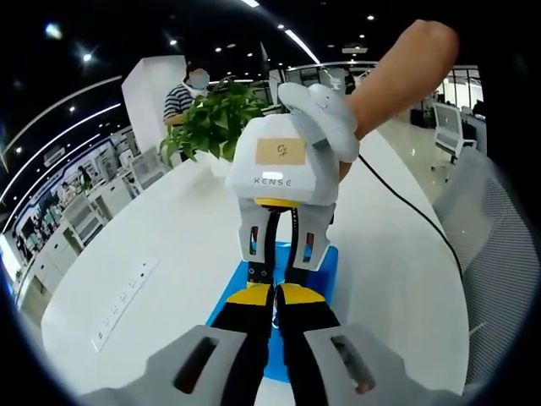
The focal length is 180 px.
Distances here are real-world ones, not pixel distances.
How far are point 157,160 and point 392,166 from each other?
2720mm

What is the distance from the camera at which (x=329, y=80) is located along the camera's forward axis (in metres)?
4.709

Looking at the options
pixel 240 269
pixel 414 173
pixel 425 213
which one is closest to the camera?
pixel 240 269

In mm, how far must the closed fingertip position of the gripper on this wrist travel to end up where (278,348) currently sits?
120

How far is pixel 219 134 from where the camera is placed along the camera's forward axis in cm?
49.7

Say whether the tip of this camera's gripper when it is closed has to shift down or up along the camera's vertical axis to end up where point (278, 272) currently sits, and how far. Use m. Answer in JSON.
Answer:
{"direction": "down", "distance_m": 0.045}

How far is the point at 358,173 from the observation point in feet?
1.486

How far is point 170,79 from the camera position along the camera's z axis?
2330mm

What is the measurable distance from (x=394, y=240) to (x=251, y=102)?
0.540 m

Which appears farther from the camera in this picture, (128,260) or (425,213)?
(128,260)

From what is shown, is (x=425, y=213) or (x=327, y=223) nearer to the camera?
(x=327, y=223)

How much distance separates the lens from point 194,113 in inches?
18.85

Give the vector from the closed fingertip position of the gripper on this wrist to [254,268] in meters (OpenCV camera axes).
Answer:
(-0.022, 0.002, 0.046)

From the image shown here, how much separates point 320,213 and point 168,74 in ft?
12.526

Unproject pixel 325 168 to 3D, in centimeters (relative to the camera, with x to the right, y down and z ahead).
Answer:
(2.9, -2.0, 9.7)

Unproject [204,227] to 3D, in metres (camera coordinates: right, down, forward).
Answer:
(-0.166, 0.054, 0.403)

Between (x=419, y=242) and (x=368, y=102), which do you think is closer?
(x=368, y=102)

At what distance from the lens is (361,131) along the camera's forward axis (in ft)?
0.526

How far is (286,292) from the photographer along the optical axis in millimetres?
97

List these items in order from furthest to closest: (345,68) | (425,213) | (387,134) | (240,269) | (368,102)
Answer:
(345,68) → (387,134) → (425,213) → (240,269) → (368,102)

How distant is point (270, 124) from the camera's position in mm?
92

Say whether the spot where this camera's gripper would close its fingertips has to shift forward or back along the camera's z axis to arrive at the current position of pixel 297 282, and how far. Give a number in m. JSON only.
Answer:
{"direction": "forward", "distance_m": 0.039}

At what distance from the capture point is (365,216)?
318 mm

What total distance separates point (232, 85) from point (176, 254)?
52.9 cm

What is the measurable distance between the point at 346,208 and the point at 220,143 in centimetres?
40.5

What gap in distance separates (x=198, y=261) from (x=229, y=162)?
38.8 centimetres

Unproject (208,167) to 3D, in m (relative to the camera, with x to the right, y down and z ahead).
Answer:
(-0.312, -0.172, 0.796)
